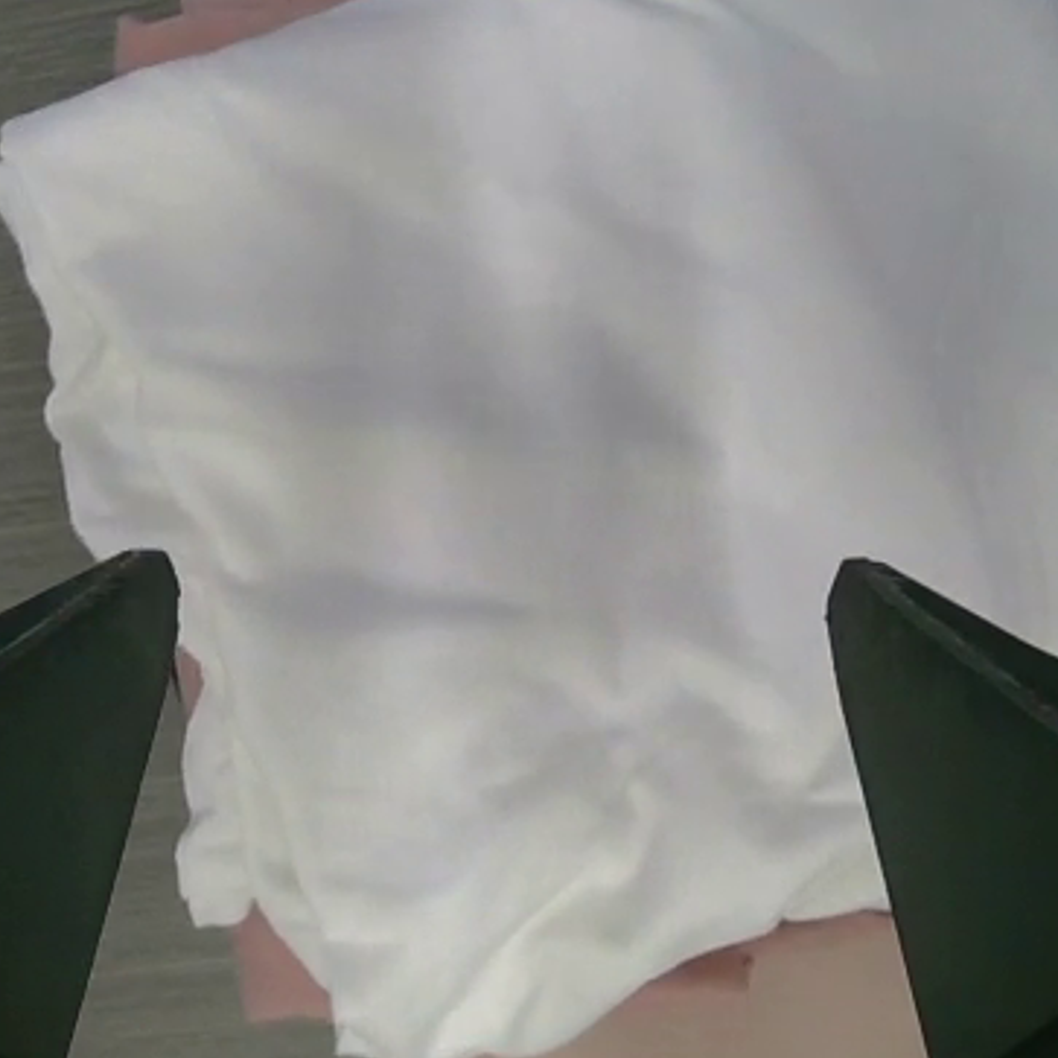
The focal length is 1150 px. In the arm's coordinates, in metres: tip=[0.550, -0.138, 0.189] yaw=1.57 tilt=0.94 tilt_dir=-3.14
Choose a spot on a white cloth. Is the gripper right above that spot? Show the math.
White cloth: at (639, 269)
Going straight down, the gripper lands at: (508, 560)
Gap right in the picture ≈ 0.027 m
Gap up in the picture ≈ 0.058 m
Picture right, in the arm's axes = (cos(yaw), sin(yaw)) = (cos(1.57), sin(1.57)) = (0.001, 1.000)
Picture up, in the arm's axes = (-sin(yaw), cos(yaw)) = (-1.000, 0.001)
Move = gap right × picture right + gap up × picture up = 0.027 × (0.001, 1.000) + 0.058 × (-1.000, 0.001) = (-0.058, 0.027) m
Target = tip + move = (0.550, -0.138) + (-0.058, 0.027) = (0.492, -0.111) m
Length of the move = √((-0.058)² + 0.027²) = 0.064 m
Lined up (within 0.02 m)? 0.064 ≥ 0.02, so no
